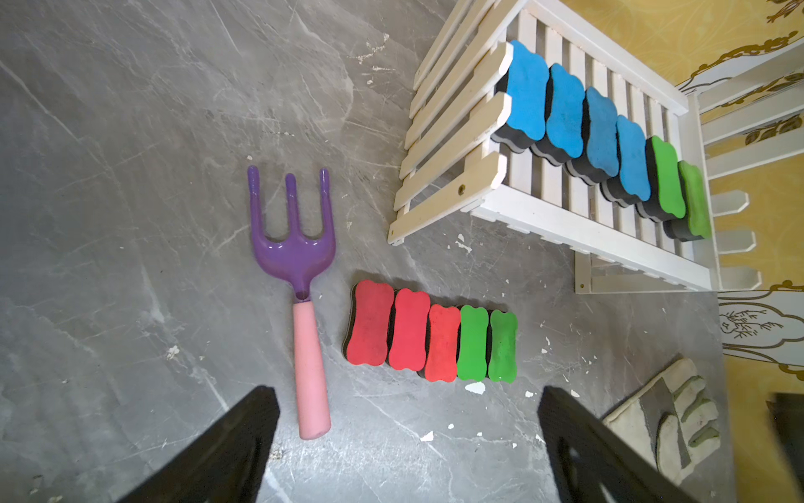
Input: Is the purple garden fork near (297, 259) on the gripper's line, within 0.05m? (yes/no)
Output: no
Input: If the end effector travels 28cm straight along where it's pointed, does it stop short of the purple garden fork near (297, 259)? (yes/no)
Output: no
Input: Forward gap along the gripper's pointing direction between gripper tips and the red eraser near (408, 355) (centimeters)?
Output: roughly 13.4cm
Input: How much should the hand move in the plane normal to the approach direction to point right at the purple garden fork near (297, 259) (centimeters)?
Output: left: 9.7cm, down: 3.9cm
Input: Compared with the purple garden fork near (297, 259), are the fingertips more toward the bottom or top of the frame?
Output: bottom
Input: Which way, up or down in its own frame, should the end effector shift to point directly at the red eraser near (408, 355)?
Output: down
